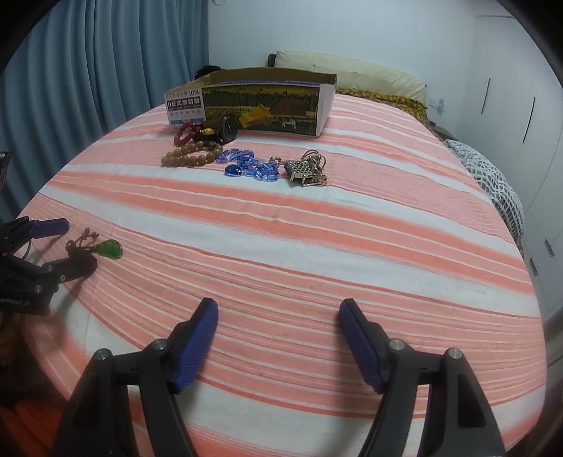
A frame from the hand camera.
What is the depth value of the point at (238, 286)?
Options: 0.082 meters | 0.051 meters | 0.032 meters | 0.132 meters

0.132 meters

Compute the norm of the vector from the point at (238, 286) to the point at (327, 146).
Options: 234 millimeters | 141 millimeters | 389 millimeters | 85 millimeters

234 millimeters

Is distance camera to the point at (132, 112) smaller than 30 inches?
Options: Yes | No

No

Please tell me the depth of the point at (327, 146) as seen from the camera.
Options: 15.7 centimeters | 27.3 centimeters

27.3 centimeters

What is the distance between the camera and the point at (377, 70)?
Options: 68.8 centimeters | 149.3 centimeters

149.3 centimeters

